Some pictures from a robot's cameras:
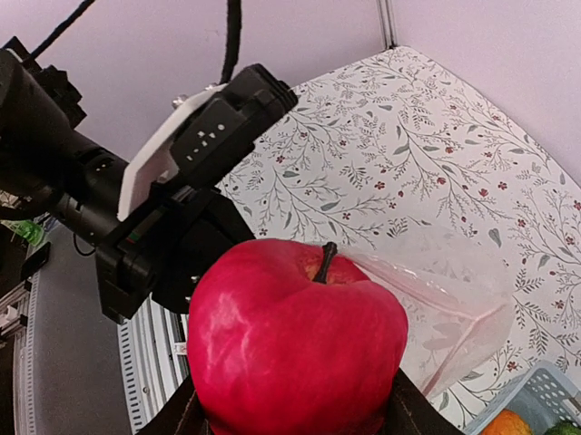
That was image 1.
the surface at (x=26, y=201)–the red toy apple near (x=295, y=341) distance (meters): 0.16
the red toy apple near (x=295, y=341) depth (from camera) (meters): 0.07
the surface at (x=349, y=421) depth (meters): 0.07
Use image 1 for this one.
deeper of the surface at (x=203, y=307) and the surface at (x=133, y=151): surface at (x=133, y=151)
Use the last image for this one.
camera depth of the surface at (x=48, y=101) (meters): 0.11
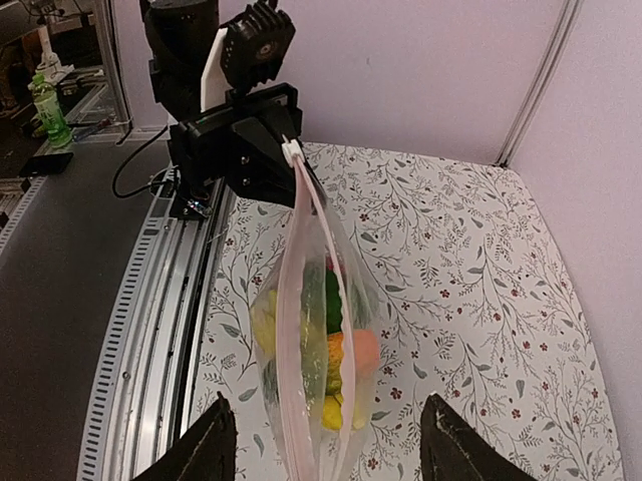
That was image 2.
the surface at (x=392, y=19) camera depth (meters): 0.60
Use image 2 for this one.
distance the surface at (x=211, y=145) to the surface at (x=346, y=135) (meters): 0.67
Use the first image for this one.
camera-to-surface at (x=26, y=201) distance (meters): 0.12
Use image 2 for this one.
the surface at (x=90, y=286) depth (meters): 0.48
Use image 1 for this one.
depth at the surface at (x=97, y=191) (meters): 0.15
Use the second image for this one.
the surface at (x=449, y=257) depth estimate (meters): 0.60
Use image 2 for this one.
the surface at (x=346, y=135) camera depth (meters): 0.84
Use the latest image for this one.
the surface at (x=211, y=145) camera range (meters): 0.21
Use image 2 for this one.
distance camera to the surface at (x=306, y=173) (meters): 0.21
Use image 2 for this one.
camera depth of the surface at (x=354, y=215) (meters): 0.64
